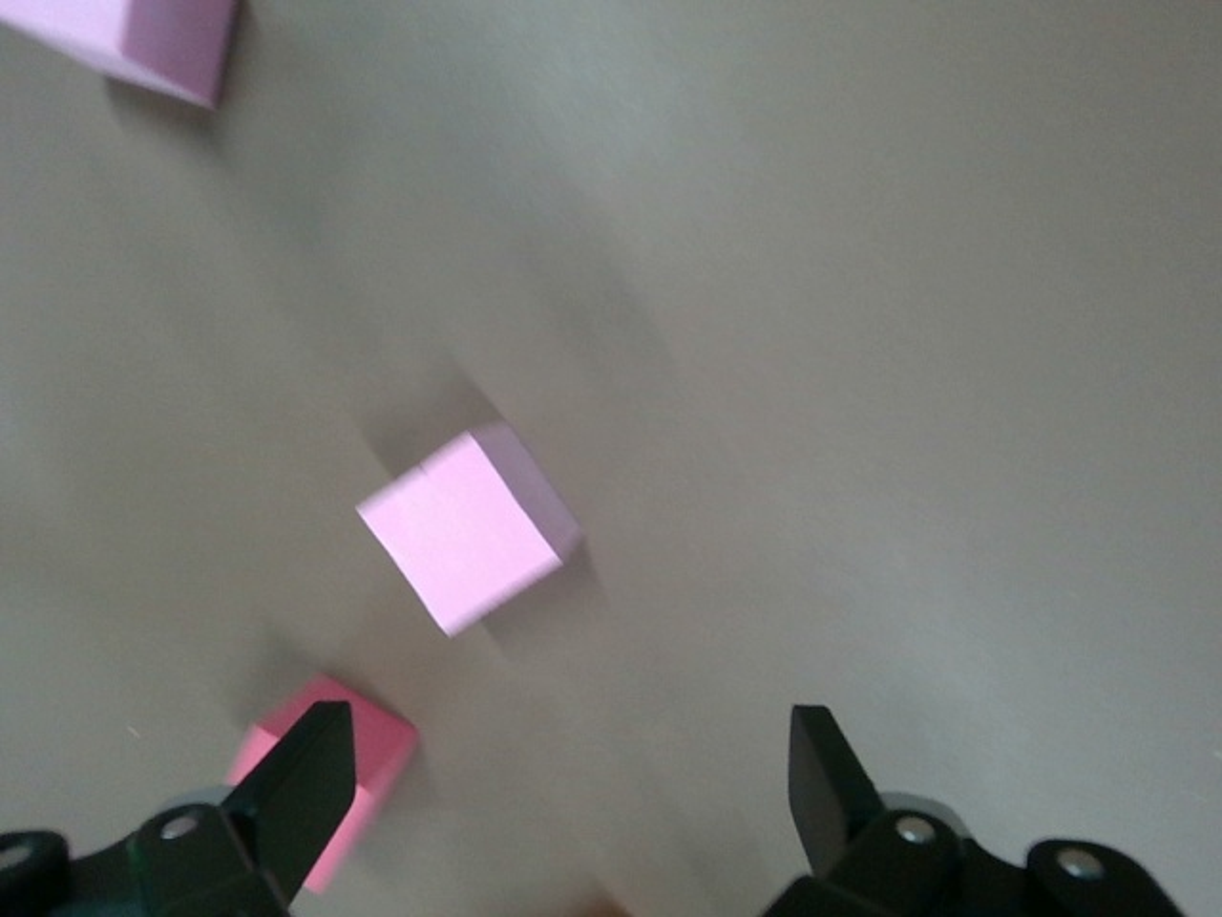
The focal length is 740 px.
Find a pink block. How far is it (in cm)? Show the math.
Position in the image: (472, 524)
Edge pixels: (405, 573), (543, 477)
Span in pixels = √((543 - 405)² + (573 - 477)²) = 168 px
Physical span ≈ 7.5 cm
Depth = focal length × physical span / span in pixels = 740 × 7.5 / 168 = 33.0 cm
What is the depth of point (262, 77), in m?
0.347
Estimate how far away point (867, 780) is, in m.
0.120
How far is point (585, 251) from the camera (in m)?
0.341
